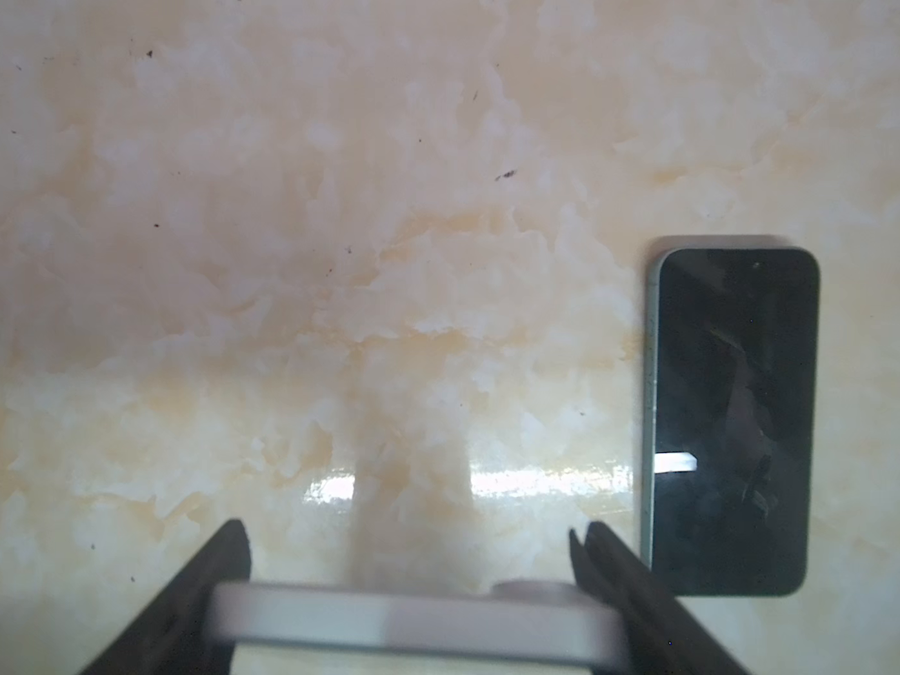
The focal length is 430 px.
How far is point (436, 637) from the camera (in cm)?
7.5
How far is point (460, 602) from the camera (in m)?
0.08
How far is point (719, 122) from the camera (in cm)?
19.7
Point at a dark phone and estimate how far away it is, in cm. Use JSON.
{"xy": [733, 301], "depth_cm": 19.0}
